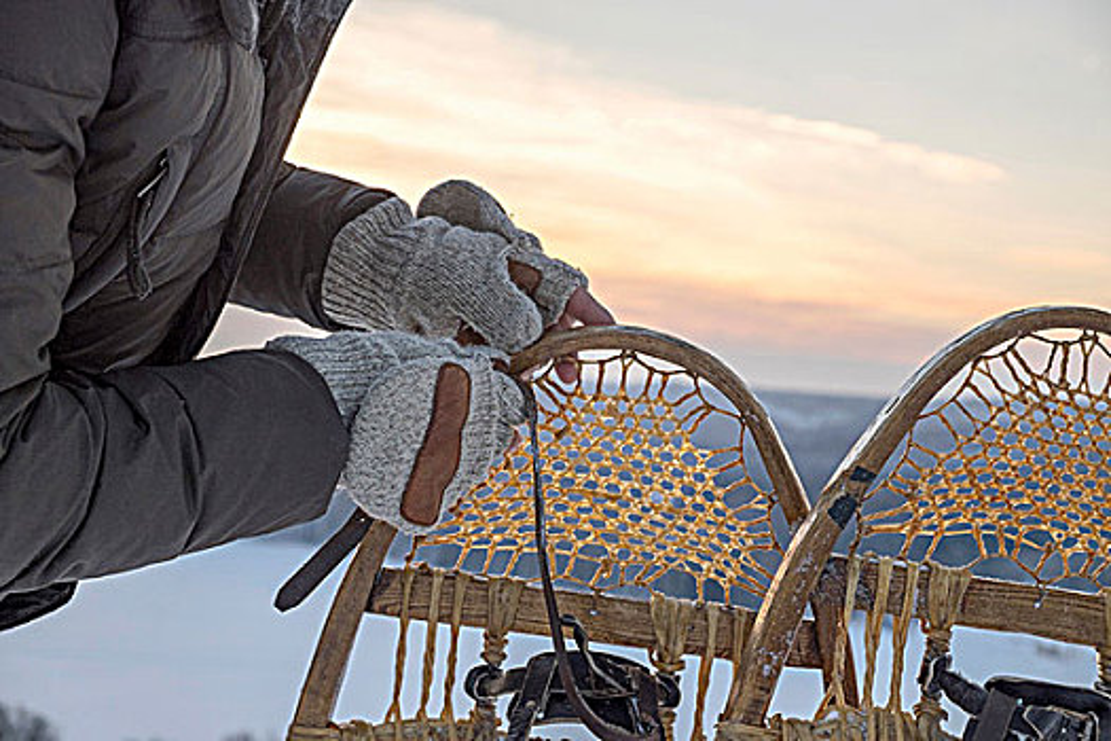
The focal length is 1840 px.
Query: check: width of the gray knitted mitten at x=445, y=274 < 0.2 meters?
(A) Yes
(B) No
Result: (A)
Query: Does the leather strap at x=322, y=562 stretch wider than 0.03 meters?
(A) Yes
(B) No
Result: (B)
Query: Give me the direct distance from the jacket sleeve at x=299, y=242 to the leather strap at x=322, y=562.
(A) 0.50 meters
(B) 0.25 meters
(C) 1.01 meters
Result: (B)
